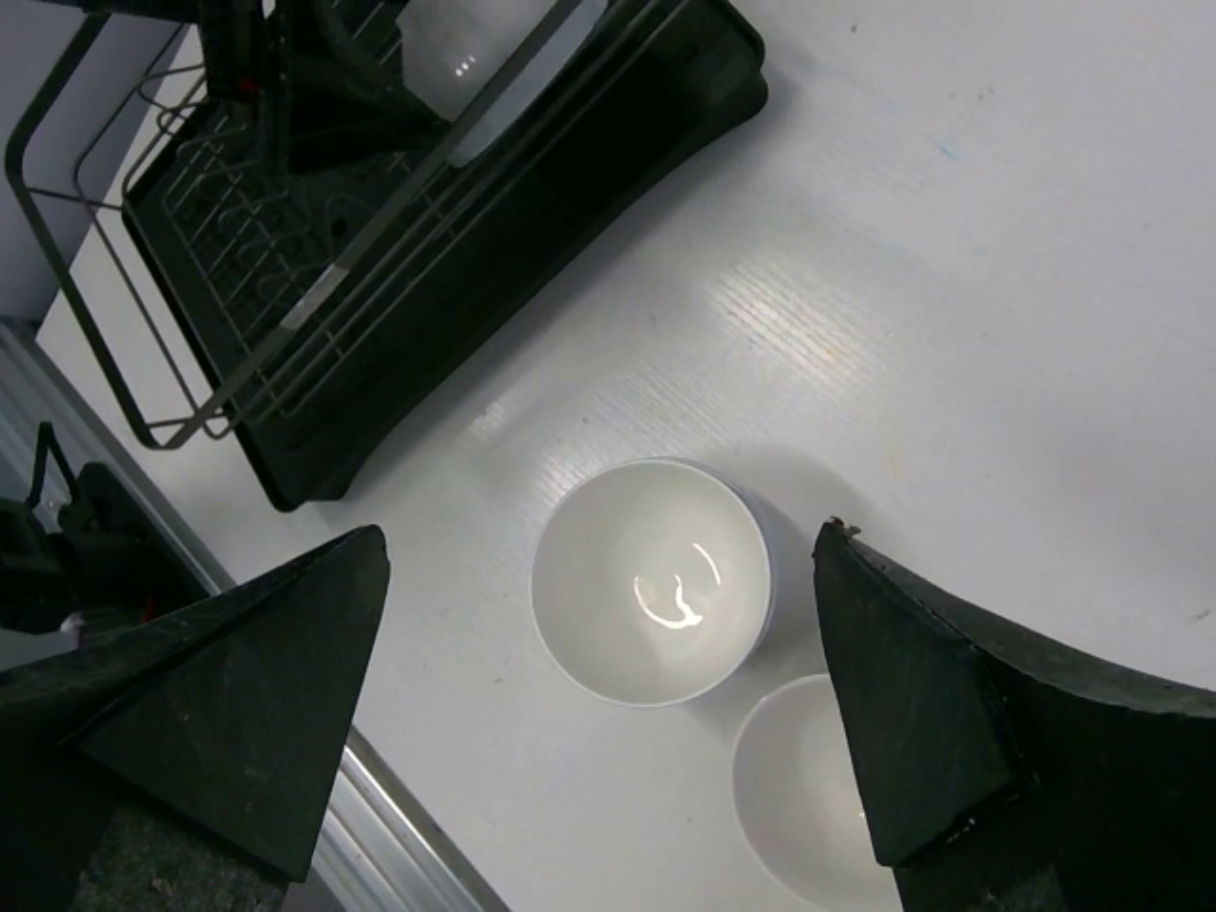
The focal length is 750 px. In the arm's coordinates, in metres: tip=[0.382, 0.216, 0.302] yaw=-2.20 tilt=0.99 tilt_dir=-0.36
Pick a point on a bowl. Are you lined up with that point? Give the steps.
Bowl: pixel (652, 570)
Where the gripper would land if lowered vertically: (815, 515)
Gap right in the image ≈ -0.089 m
Gap up in the image ≈ -0.032 m
Image right, in the arm's axes = (cos(yaw), sin(yaw)) = (cos(-2.20), sin(-2.20)) = (-0.589, -0.808)
Image up, in the arm's axes = (-sin(yaw), cos(yaw)) = (0.808, -0.589)
Move = gap right · image right + gap up · image up = -0.089 · (-0.589, -0.808) + (-0.032) · (0.808, -0.589) = (0.027, 0.091) m
New position = tip + move = (0.382, 0.216) + (0.027, 0.091) = (0.409, 0.307) m
Length of the move = √(0.027² + 0.091²) = 0.095 m
Lined up (within 0.02 m)? 0.095 ≥ 0.02, so no
